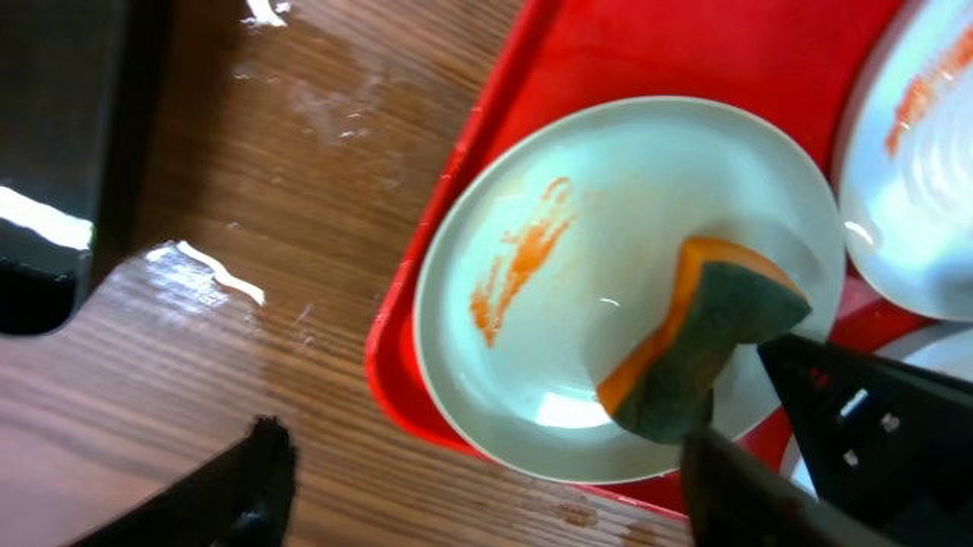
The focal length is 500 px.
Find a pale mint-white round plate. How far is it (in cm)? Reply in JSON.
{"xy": [649, 172], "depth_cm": 20.3}
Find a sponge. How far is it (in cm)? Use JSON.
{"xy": [738, 304], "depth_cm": 19.4}
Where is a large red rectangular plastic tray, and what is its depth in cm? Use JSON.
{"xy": [765, 55], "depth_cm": 18.9}
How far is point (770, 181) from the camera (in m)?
0.204
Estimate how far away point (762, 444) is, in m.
0.274
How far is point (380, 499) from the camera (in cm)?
27.3
